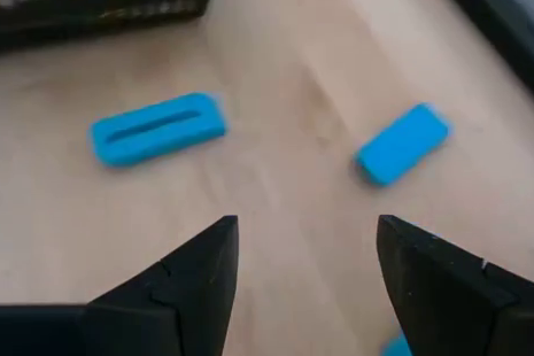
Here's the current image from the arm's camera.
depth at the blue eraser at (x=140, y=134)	169 millimetres
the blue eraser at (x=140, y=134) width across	23 millimetres
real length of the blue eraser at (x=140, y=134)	58 millimetres
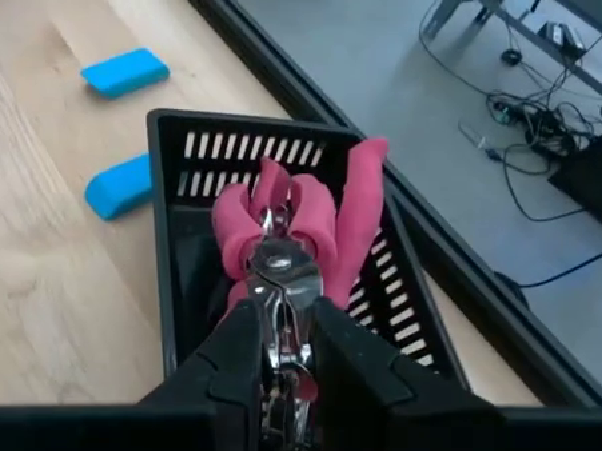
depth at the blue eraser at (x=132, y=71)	269 millimetres
